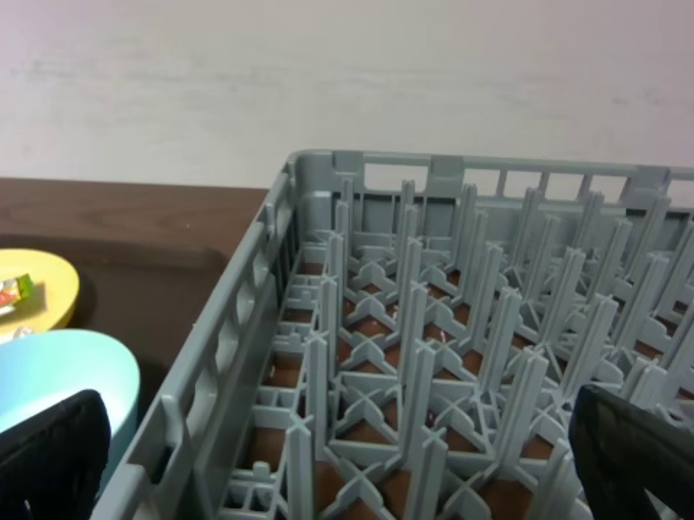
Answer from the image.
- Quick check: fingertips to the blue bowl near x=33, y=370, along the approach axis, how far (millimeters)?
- ~161 millimeters.
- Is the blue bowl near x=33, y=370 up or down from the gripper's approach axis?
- Down.
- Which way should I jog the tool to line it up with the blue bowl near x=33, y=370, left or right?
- Left.
